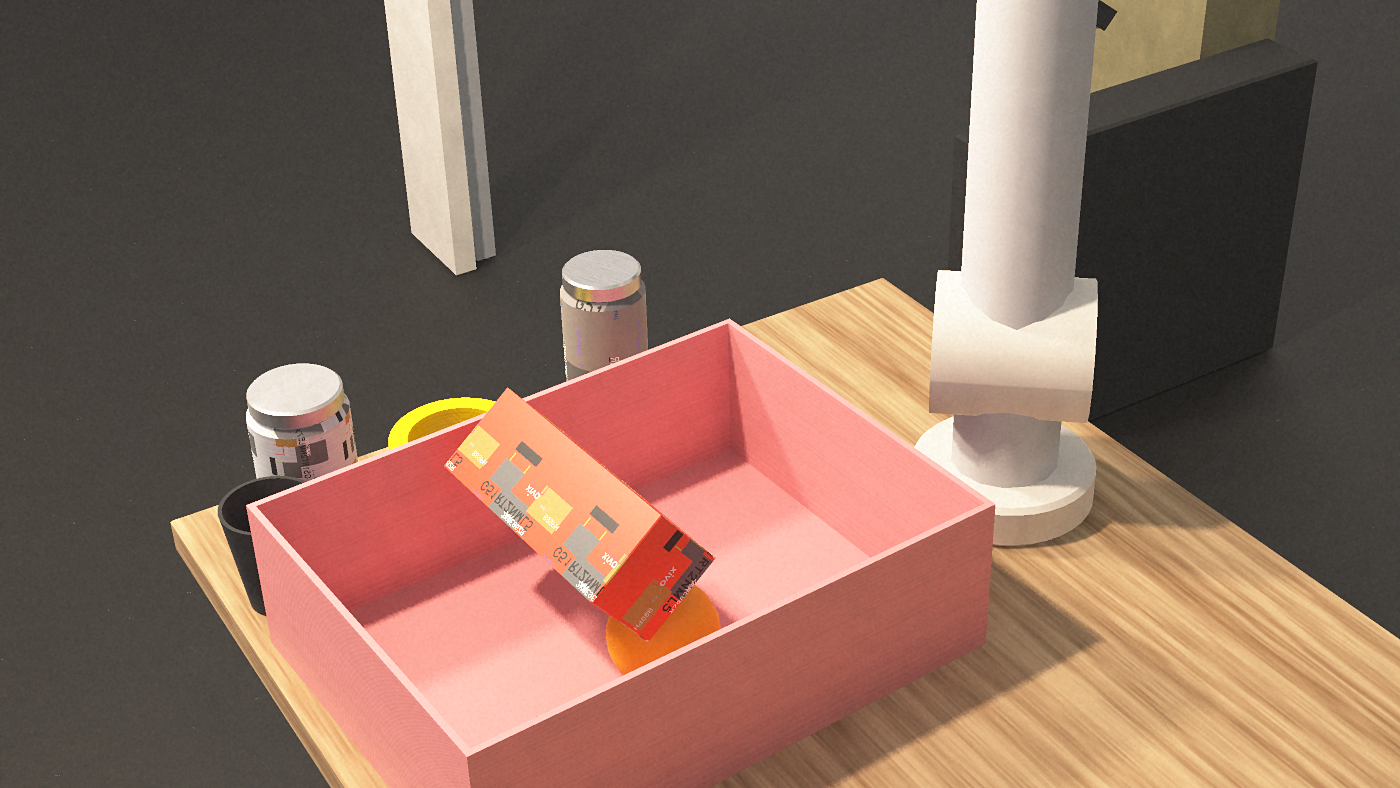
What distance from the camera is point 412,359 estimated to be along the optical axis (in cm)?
293.1

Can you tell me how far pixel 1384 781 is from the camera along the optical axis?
1.249m

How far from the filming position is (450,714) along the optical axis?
1.318 metres

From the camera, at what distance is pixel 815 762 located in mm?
1276

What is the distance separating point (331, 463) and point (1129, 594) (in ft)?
1.914

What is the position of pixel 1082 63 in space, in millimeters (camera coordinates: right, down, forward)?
(254, -220, 1313)

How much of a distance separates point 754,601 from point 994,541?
0.188 metres

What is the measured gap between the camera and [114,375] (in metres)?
2.914

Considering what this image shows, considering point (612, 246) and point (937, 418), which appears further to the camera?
point (612, 246)

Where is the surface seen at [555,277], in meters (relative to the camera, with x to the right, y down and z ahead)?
(-0.229, -0.185, 3.127)

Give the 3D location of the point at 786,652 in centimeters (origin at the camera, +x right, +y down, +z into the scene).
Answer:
(5.4, 16.3, 124.4)

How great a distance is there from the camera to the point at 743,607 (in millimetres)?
1404

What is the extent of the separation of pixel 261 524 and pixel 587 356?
34.1 centimetres

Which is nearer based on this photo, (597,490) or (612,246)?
(597,490)

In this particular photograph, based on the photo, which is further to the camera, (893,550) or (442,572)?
(442,572)

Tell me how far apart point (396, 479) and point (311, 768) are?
0.929 metres

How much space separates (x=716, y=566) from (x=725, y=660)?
23.6 cm

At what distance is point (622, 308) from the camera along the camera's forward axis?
1.534m

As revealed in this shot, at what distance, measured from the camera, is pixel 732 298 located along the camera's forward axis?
10.034ft

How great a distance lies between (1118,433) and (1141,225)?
300mm

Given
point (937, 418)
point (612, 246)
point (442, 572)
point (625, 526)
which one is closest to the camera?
point (625, 526)

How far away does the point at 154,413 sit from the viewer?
2826 mm

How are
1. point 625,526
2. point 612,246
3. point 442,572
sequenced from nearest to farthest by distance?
point 625,526
point 442,572
point 612,246
